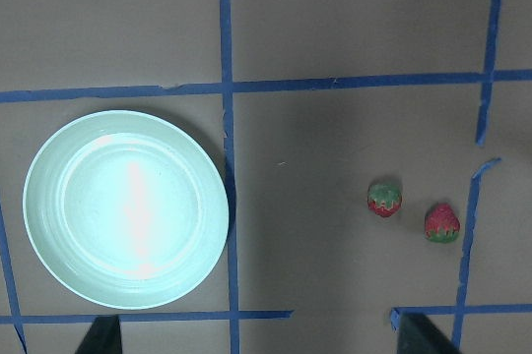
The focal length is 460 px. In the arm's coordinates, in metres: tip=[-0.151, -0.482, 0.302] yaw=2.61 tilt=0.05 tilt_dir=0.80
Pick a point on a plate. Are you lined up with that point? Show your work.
Plate: pixel (126, 206)
Where the gripper would land: (247, 175)
Offset right in the picture: about -0.122 m
Offset up in the picture: about -0.030 m
Picture right, in the arm's axes = (cos(yaw), sin(yaw)) = (cos(2.61), sin(2.61)) = (-0.862, 0.507)
Picture up, in the arm's axes = (-sin(yaw), cos(yaw)) = (-0.507, -0.862)
Move = offset right * picture right + offset up * picture up = -0.122 * (-0.862, 0.507) + (-0.030) * (-0.507, -0.862) = (0.120, -0.036) m
New position = tip + move = (-0.151, -0.482) + (0.120, -0.036) = (-0.031, -0.518) m
Length of the move = sqrt(0.120^2 + (-0.036)^2) = 0.125 m
Lined up (within 0.02 m)? 0.125 >= 0.02, so no
